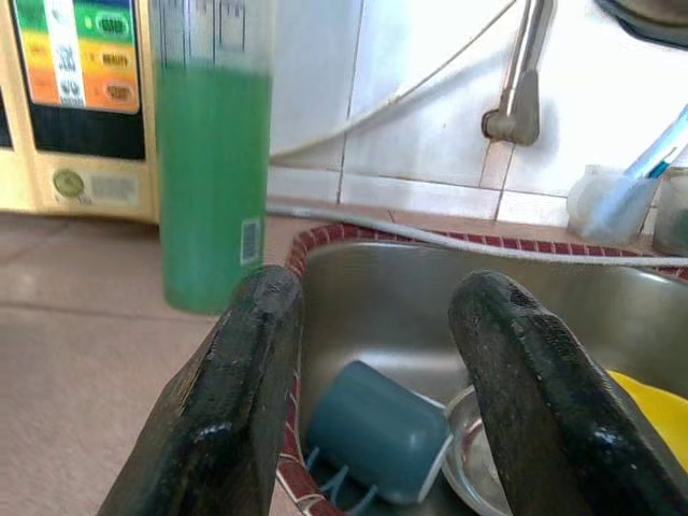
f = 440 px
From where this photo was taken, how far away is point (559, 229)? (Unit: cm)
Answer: 49.4 cm.
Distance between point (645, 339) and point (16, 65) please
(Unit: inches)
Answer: 22.6 in.
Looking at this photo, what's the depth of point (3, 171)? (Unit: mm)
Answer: 281 mm.
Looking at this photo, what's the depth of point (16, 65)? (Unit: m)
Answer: 0.257 m.
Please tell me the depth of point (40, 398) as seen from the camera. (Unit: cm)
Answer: 17.3 cm.
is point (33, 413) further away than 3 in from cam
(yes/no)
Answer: Yes.
